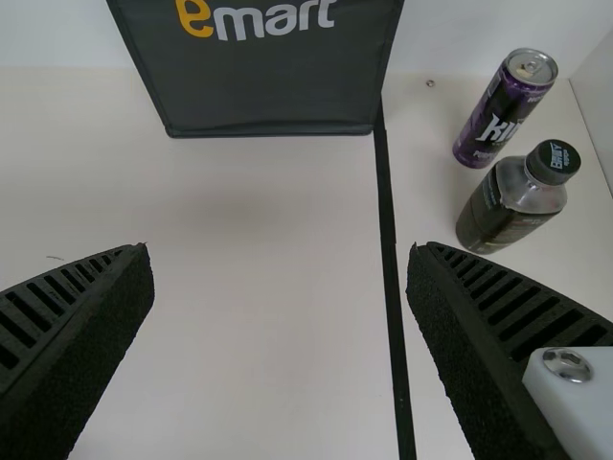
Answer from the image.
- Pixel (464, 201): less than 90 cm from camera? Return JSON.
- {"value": true}
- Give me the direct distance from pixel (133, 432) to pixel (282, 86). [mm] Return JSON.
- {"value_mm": 406}
